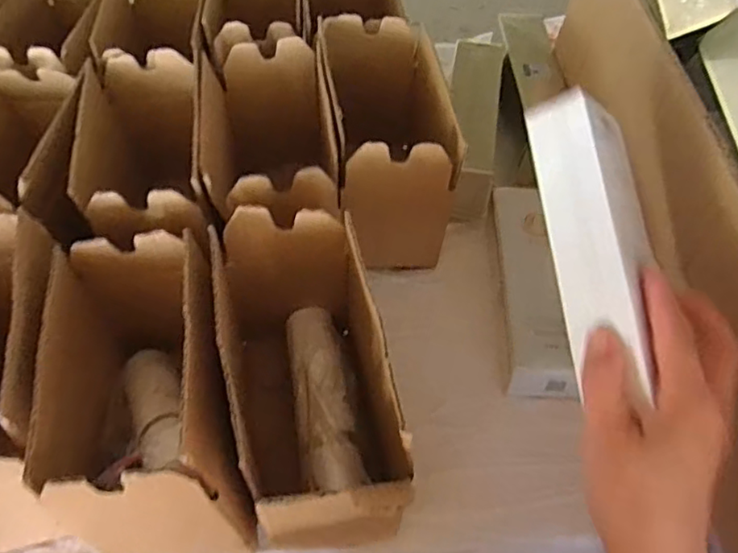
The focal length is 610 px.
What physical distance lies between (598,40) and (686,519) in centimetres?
46.5

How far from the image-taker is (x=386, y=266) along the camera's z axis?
1.998ft

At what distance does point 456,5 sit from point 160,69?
7.833ft

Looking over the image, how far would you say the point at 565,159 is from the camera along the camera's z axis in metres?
0.360

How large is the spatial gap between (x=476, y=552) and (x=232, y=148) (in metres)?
0.451

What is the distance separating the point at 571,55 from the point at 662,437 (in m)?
0.494

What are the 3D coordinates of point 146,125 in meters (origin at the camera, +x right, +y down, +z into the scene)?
(-0.238, -0.162, 0.637)

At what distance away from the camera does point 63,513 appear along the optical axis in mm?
346

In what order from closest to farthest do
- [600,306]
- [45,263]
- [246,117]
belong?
[600,306], [45,263], [246,117]

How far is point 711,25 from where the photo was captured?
46.6cm

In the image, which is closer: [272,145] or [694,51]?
[694,51]

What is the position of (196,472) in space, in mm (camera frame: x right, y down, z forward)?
(-95, 107, 336)

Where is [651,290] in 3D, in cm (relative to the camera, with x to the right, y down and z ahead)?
(15.2, 0.7, 33.2)

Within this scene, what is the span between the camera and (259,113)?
0.627 meters

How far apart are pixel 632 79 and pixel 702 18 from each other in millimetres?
67

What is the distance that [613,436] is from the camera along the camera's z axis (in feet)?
0.994

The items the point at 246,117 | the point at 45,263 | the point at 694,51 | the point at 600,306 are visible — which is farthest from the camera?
the point at 246,117

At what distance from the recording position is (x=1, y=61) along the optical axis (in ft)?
1.964

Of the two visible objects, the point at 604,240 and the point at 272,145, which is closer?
the point at 604,240

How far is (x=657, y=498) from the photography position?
0.948 ft

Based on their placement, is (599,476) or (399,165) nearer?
(599,476)

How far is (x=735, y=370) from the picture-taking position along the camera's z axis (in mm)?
315

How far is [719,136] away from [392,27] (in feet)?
1.060
